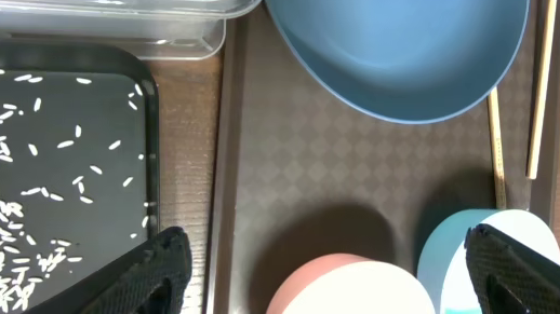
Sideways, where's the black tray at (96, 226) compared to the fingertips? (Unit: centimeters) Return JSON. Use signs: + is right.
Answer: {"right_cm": -13.1}
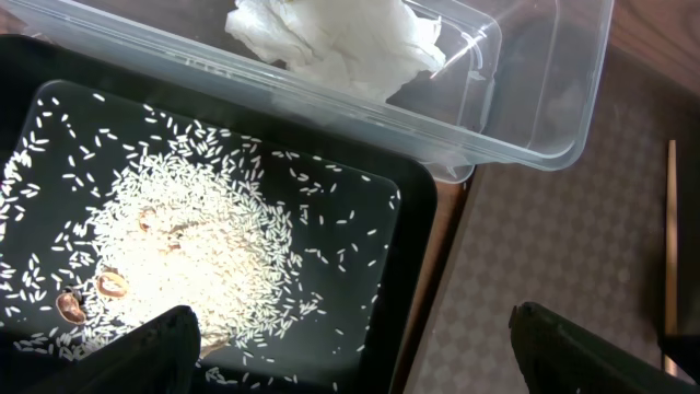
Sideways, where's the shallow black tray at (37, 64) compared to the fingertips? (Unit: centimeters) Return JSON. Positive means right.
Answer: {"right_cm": -18.3}
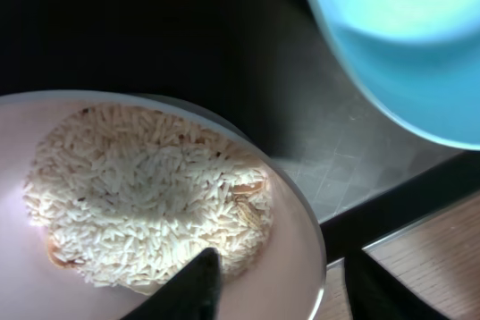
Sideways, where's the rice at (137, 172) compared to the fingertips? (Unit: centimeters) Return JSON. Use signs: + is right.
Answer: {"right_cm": -5.1}
